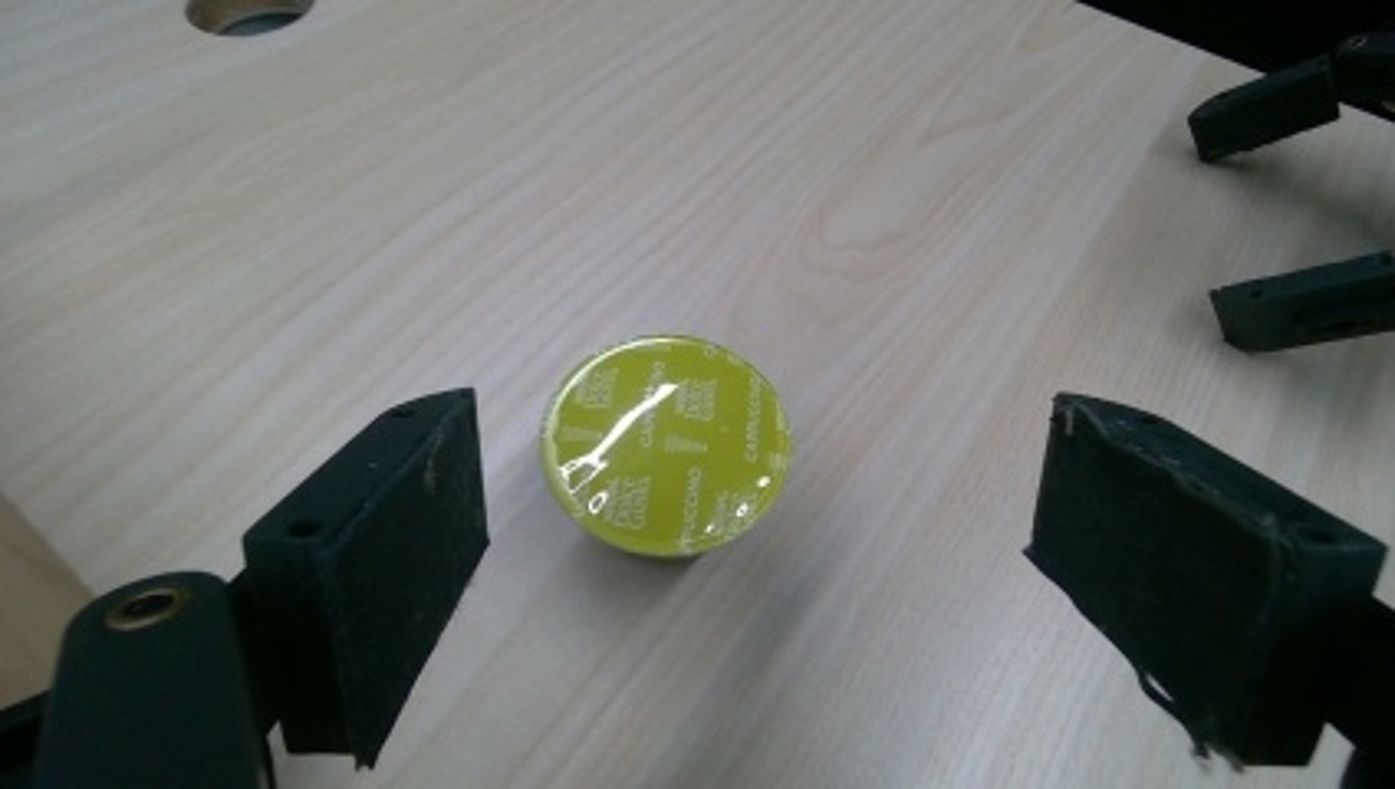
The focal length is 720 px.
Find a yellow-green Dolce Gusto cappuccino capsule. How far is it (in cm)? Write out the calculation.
Position in the image: (666, 429)
Edges: (544, 445), (791, 445)
Span in pixels = 791 - 544 = 247 px
Real span ≈ 5.0 cm
Depth = focal length * real span / span in pixels = 720 * 5.0 / 247 = 14.6 cm
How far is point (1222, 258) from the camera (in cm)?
24.5
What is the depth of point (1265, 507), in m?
0.068
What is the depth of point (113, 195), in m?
0.230
